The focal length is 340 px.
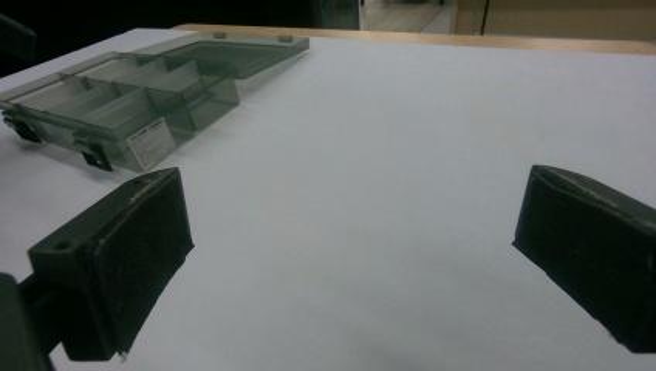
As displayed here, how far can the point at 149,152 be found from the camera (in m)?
0.262

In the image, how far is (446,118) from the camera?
0.277 m

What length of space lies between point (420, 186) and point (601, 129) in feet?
0.472

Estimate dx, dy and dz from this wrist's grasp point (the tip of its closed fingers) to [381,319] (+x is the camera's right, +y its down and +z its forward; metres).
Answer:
(0.016, 0.055, 0.041)

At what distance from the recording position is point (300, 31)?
0.582 metres

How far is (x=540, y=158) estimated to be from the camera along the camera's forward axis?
0.223 metres

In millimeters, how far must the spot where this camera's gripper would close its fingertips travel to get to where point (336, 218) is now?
95

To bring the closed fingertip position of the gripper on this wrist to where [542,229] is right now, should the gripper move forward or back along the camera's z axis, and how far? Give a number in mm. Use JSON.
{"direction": "back", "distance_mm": 31}

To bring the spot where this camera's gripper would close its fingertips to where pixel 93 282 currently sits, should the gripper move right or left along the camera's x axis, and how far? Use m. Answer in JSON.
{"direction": "left", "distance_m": 0.046}

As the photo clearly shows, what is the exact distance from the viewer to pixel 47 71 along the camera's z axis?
0.497 m

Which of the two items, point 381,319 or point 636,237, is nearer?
point 636,237

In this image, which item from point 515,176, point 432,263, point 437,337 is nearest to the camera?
point 437,337

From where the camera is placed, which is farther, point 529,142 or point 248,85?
point 248,85

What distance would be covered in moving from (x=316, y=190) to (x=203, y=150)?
4.60 inches

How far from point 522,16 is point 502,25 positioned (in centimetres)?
7.2

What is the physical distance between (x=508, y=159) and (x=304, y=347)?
0.178 meters

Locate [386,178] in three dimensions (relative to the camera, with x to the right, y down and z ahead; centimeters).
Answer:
(4.0, -0.4, 22.9)

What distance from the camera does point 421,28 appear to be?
2.546m

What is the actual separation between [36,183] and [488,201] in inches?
13.49

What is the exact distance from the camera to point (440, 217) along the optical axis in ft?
0.643

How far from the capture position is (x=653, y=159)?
20.8cm

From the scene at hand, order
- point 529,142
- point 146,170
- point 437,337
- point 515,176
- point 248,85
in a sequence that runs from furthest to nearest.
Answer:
point 248,85
point 146,170
point 529,142
point 515,176
point 437,337

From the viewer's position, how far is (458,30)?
4.707 ft

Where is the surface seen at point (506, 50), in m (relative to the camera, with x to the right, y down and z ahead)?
(0.198, -0.149, 0.369)

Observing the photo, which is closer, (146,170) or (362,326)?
(362,326)

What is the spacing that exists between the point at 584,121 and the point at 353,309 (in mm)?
227

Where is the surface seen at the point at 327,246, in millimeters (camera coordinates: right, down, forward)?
(0, 35, 190)
